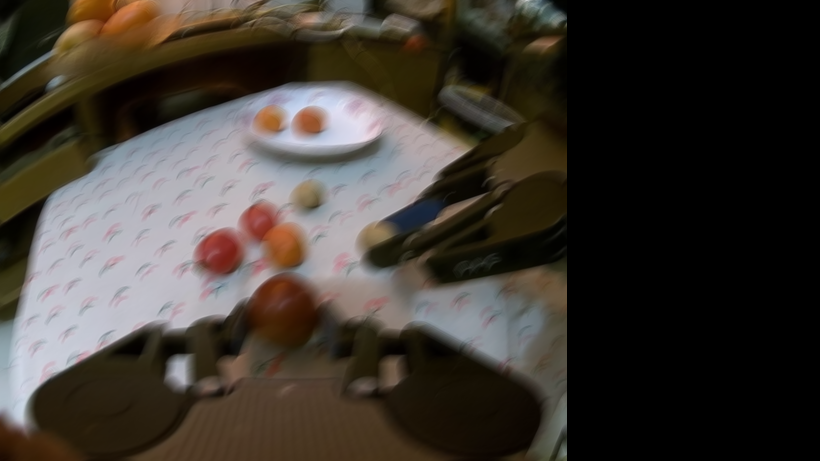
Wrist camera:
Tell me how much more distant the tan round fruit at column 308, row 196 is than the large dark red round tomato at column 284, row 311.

0.093 m

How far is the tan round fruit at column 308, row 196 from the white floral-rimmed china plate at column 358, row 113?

0.188 m

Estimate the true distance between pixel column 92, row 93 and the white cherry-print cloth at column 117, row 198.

0.189 m

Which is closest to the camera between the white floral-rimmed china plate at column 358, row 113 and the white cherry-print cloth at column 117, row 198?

the white cherry-print cloth

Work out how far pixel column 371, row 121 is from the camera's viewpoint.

0.298 m

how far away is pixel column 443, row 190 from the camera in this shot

0.162 m

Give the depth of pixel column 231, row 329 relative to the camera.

0.107 m

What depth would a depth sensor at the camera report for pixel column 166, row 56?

0.275 m

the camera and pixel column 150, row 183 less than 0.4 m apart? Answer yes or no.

yes

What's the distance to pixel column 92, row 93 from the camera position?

0.254 m

